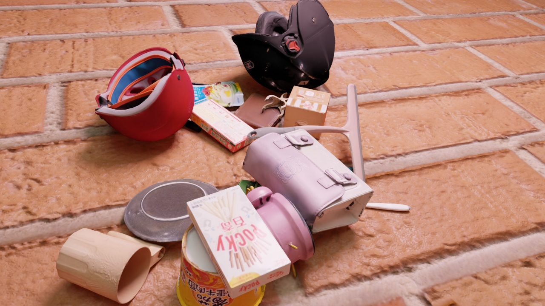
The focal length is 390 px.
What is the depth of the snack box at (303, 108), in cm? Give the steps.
Edges: (285, 103), (328, 103)
Physical size ≈ 10.3 cm
Apparent size = 328 − 285 = 43 px
Depth = focal length × physical size / apparent size = 390 × 10.3 / 43 = 93.4 cm
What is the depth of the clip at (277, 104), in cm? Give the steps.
Edges: (262, 111), (286, 92)
Physical size ≈ 7.5 cm
Apparent size = √((286 − 262)² + (111 − 92)²) = 31 px
Depth = focal length × physical size / apparent size = 390 × 7.5 / 31 = 94.4 cm
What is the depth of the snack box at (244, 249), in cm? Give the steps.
Edges: (216, 192), (263, 285)
Physical size ≈ 14.1 cm
Apparent size = √((263 − 216)² + (285 − 192)²) = 104 px
Depth = focal length × physical size / apparent size = 390 × 14.1 / 104 = 52.9 cm
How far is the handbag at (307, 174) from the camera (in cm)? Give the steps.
Edges: (260, 136), (355, 222)
Physical size ≈ 23.1 cm
Apparent size = √((355 − 260)² + (222 − 136)²) = 128 px
Depth = focal length × physical size / apparent size = 390 × 23.1 / 128 = 70.4 cm
